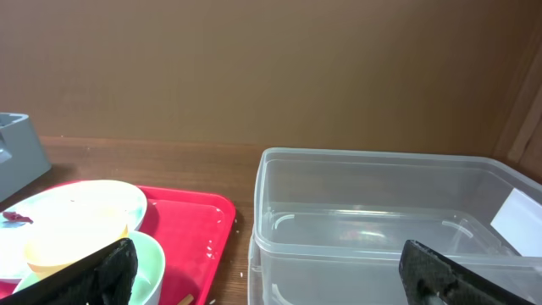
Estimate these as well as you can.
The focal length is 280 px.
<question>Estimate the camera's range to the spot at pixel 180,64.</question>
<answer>56.1 cm</answer>
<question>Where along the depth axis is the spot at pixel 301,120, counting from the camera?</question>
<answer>59.8 cm</answer>
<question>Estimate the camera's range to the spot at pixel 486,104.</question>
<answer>55.3 cm</answer>
